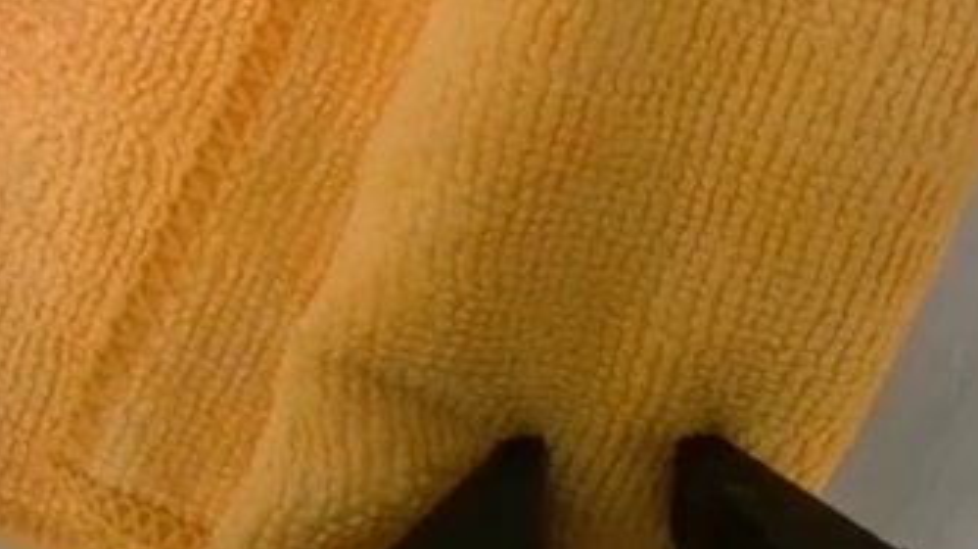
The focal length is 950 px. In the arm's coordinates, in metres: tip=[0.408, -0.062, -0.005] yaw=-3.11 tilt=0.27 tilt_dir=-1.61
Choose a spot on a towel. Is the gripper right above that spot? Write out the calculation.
Towel: at (321, 133)
Going straight down, the gripper lands at: (598, 489)
Error right in the picture ≈ -0.032 m
Error up in the picture ≈ 0.041 m
Picture right, in the arm's axes = (cos(yaw), sin(yaw)) = (cos(-3.11), sin(-3.11)) = (-1.000, -0.032)
Picture up, in the arm's axes = (-sin(yaw), cos(yaw)) = (0.032, -1.000)
Move = error right × picture right + error up × picture up = -0.032 × (-1.000, -0.032) + 0.041 × (0.032, -1.000) = (0.033, -0.040) m
Goal = tip + move = (0.408, -0.062) + (0.033, -0.040) = (0.441, -0.102) m
Length of the move = √(0.033² + (-0.040)²) = 0.052 m
Lined up (within 0.02 m)? 0.052 ≥ 0.02, so no
